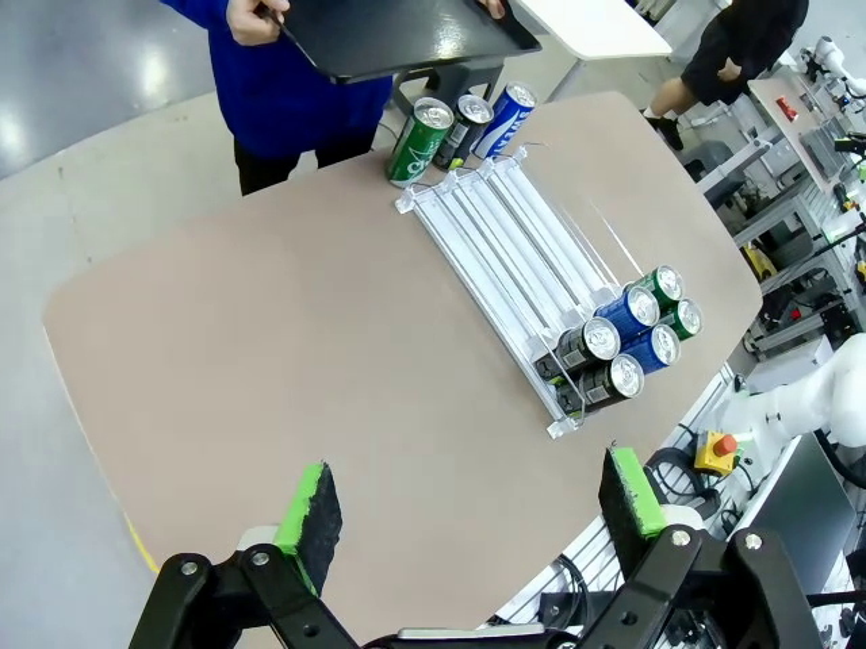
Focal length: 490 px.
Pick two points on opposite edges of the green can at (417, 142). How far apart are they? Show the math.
Physical size ≈ 4.8 cm
Endpoints: (401, 134), (435, 151)
Size in pixels = √((435 - 401)² + (151 - 134)²) = 38 px
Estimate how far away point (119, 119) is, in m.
1.455
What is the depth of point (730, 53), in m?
1.671
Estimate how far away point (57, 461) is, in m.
1.052
